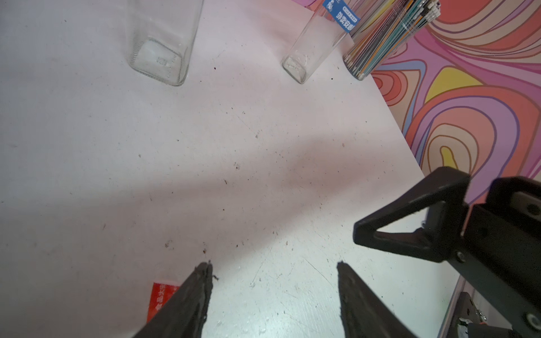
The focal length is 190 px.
Could you tell me how far to the left or right the blue label seen at (x=341, y=14) is from the fingers? (in meters) Use a full sentence.
Answer:
The side-to-side move that centers the gripper on the blue label seen at (x=341, y=14) is 0.095 meters to the right.
What's the range from the camera to the blue label seen at (x=341, y=14)? (in meters) Use a full sentence.
Answer:
The z-distance from the camera to the blue label seen at (x=341, y=14) is 0.257 meters.
